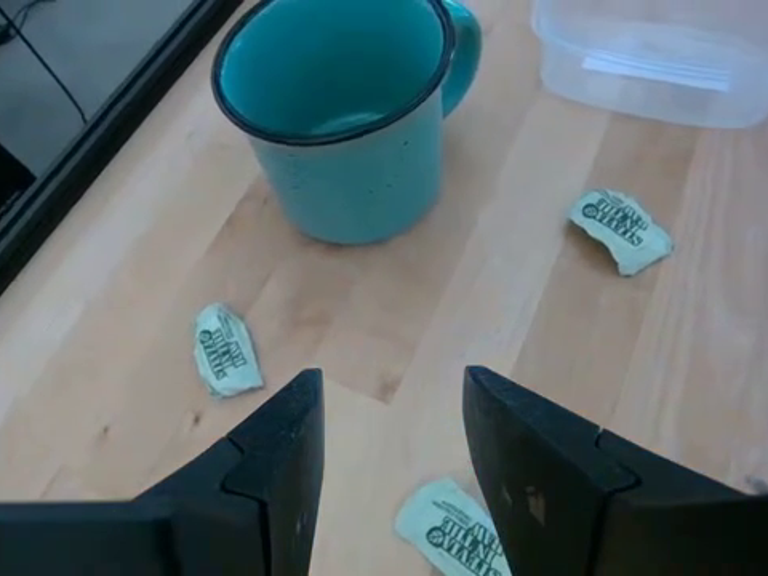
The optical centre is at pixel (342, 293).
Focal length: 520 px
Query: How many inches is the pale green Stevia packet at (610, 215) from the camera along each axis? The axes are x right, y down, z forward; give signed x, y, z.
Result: (5.5, -1.6, 10.5)
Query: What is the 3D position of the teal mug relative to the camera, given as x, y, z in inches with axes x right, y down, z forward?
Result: (0.1, -5.0, 11.7)
